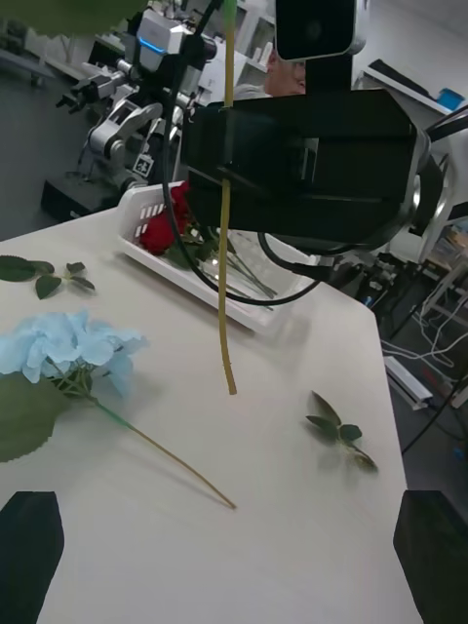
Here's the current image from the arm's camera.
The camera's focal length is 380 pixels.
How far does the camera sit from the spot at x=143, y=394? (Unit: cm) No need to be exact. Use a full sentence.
The z-distance from the camera to the spot at x=143, y=394 is 47 cm.
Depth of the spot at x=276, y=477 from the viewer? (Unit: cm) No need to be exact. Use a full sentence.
The camera is separated from the spot at x=276, y=477 by 46 cm.
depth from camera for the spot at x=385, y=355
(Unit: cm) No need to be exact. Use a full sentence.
Looking through the camera, the spot at x=385, y=355 is about 275 cm away.
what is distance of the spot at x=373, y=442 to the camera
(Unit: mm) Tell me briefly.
The spot at x=373, y=442 is at a depth of 603 mm.
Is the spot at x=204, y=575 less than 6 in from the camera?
No
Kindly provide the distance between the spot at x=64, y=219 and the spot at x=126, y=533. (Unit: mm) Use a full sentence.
The direct distance between the spot at x=64, y=219 and the spot at x=126, y=533 works out to 2245 mm.
